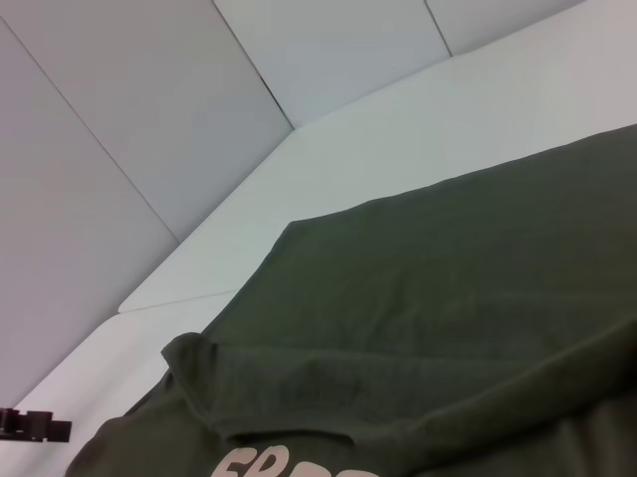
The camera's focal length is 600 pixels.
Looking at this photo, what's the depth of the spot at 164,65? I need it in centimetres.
About 115.8 centimetres

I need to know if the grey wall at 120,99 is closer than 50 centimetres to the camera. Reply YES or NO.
NO

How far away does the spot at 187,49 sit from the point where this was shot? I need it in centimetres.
About 120.0 centimetres

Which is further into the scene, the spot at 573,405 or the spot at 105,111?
The spot at 105,111

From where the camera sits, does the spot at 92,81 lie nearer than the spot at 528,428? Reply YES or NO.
NO

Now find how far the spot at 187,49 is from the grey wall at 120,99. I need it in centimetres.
About 19.8 centimetres

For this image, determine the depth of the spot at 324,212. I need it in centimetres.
About 78.8 centimetres

